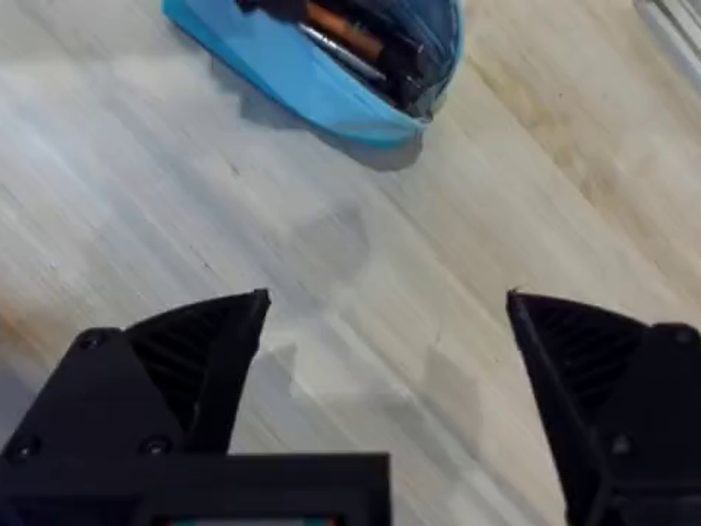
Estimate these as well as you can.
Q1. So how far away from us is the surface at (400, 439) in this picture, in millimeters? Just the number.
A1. 400

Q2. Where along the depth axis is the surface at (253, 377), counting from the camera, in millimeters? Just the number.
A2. 391

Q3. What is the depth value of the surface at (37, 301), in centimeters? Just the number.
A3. 37.8

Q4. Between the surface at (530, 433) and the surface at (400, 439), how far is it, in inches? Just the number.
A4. 4.1

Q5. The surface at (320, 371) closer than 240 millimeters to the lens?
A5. No.

